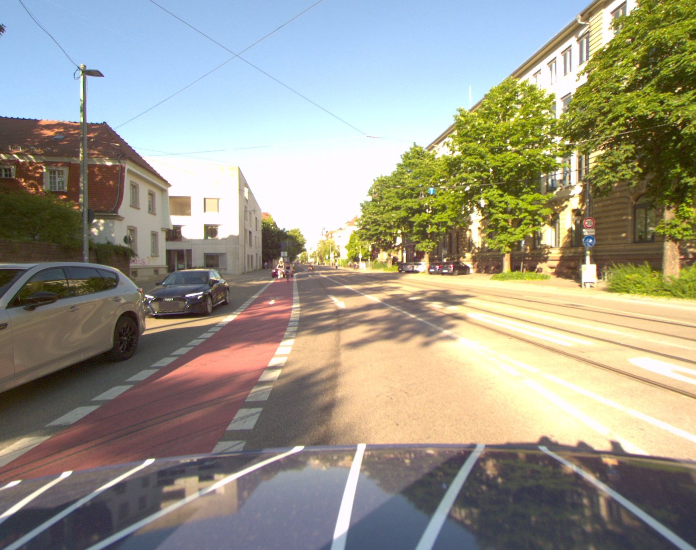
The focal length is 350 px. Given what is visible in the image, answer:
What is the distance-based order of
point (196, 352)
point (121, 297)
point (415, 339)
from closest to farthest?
1. point (121, 297)
2. point (196, 352)
3. point (415, 339)

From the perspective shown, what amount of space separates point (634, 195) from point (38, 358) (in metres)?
28.0

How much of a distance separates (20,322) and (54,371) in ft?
2.68

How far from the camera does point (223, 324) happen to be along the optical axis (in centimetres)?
1004

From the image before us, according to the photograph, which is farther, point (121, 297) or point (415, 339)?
point (415, 339)

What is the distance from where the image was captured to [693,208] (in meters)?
13.2

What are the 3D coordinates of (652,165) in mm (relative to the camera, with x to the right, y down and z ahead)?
(13151, -4703, 14557)

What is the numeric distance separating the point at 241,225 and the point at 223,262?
520 centimetres

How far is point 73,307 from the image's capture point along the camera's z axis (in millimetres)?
5039

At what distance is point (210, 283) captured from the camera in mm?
11968

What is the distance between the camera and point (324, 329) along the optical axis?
29.2 feet

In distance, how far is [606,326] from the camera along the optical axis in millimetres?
8403

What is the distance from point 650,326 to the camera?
8.23 m

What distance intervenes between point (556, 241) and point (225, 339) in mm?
29960

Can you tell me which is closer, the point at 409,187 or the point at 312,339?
the point at 312,339

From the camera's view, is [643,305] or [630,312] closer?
[630,312]

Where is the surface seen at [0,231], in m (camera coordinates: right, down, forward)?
(-13.47, -1.69, 14.25)

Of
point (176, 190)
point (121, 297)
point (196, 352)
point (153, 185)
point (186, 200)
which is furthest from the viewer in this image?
point (186, 200)

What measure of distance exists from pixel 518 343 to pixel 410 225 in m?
38.9

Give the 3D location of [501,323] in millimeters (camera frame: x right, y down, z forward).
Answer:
(4011, 1268, 9026)

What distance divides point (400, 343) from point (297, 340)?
7.51ft

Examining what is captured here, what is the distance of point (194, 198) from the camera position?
144ft

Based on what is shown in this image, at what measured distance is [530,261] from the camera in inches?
1235
